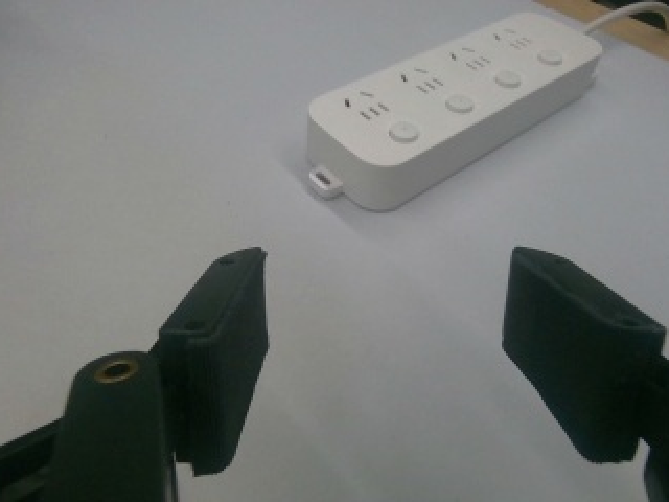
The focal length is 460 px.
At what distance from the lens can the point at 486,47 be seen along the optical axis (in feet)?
0.924

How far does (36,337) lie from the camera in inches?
7.27

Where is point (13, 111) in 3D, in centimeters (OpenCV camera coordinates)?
(-19.5, -8.5, 27.5)

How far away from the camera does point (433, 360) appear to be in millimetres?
186

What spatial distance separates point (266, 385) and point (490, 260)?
12.0 centimetres

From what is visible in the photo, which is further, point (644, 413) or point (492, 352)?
point (492, 352)

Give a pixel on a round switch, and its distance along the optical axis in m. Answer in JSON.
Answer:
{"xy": [458, 103], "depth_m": 0.241}

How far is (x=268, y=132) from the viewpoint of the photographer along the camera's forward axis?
27.3 cm

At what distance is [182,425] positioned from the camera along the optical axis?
0.232 ft

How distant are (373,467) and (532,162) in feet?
0.642

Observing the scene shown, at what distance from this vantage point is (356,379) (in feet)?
0.588

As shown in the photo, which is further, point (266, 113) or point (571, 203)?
point (266, 113)

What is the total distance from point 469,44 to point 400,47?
71 millimetres

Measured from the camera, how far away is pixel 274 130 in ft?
0.900

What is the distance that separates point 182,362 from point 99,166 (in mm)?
219

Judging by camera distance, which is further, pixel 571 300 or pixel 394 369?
pixel 394 369

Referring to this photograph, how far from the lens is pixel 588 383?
2.92 inches

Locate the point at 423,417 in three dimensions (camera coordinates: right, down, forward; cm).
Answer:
(3.4, 6.3, 17.1)
